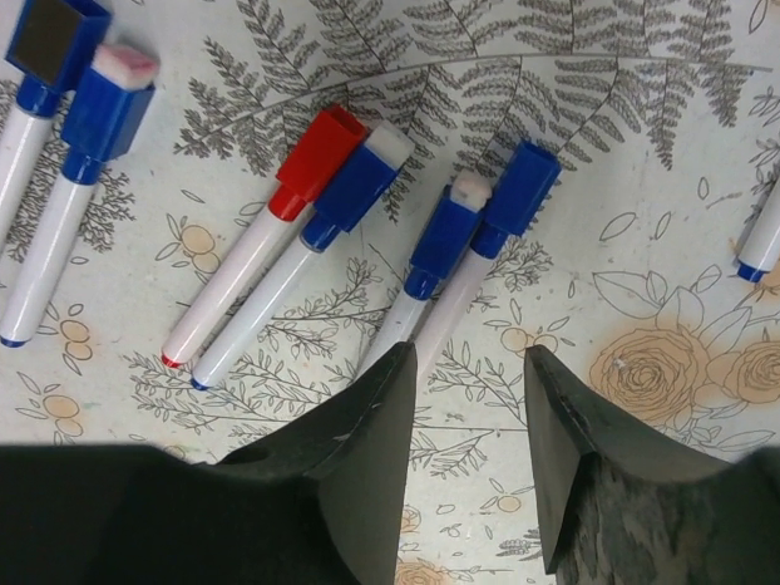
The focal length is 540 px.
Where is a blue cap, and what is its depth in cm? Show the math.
Position in the image: (532, 171)
Edge pixels: (483, 257), (544, 150)
Apparent span = sqrt((544 - 483)**2 + (257 - 150)**2) = 123 px
True span ~ 3.4 cm
Depth = focal length * true span / apparent span = 540 * 3.4 / 123 = 14.9 cm
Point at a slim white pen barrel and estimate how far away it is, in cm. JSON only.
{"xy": [26, 129], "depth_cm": 14.4}
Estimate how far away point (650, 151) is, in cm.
15.2
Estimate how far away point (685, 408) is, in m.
0.193
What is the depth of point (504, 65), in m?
0.143
